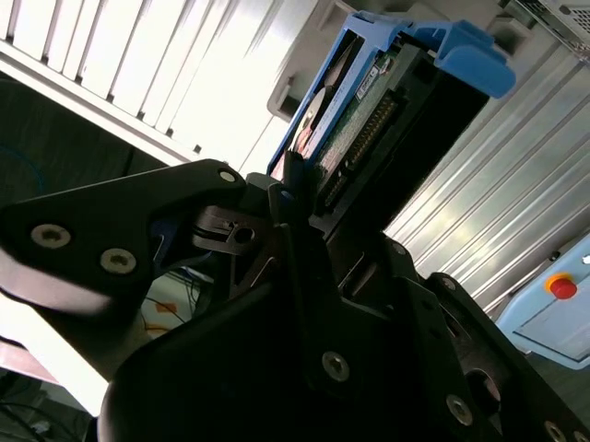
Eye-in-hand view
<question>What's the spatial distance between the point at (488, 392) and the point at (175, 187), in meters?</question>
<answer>0.102</answer>
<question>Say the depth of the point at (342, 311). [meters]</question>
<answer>0.082</answer>
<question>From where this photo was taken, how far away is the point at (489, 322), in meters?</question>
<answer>0.113</answer>
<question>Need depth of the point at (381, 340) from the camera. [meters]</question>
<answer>0.084</answer>
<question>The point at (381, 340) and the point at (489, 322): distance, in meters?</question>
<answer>0.050</answer>
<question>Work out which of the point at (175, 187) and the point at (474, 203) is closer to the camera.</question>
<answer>point at (175, 187)</answer>
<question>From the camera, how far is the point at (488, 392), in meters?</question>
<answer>0.099</answer>
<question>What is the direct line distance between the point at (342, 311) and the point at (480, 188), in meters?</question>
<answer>0.472</answer>
